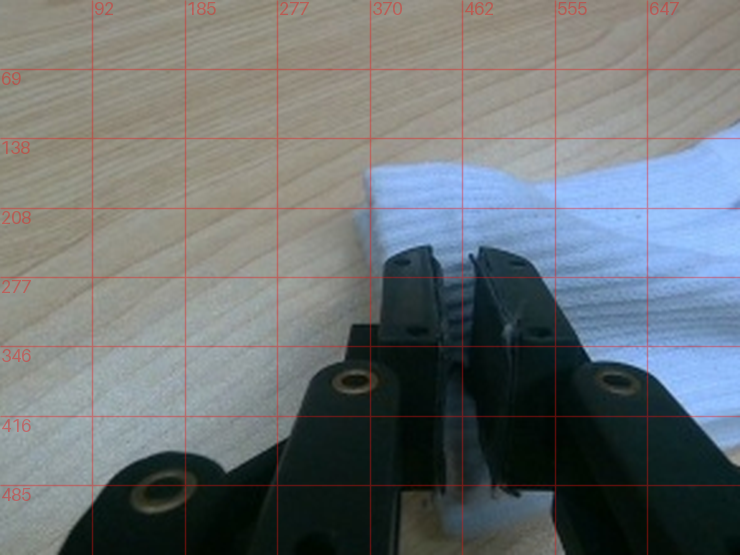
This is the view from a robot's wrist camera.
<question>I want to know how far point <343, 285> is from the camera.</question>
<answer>About 0.128 meters.</answer>
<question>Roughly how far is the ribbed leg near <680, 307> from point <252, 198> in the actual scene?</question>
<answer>About 0.101 meters.</answer>
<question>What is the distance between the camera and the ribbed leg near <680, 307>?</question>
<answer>About 0.103 meters.</answer>
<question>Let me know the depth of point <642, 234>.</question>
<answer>About 0.118 meters.</answer>
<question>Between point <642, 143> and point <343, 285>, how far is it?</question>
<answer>About 0.091 meters.</answer>
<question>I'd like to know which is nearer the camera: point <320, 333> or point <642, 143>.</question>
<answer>Point <320, 333>.</answer>
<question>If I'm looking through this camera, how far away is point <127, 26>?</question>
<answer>About 0.173 meters.</answer>
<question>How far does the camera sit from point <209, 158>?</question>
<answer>About 0.147 meters.</answer>
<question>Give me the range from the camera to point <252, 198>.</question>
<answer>About 0.140 meters.</answer>
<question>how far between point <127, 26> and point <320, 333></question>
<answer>About 0.120 meters.</answer>
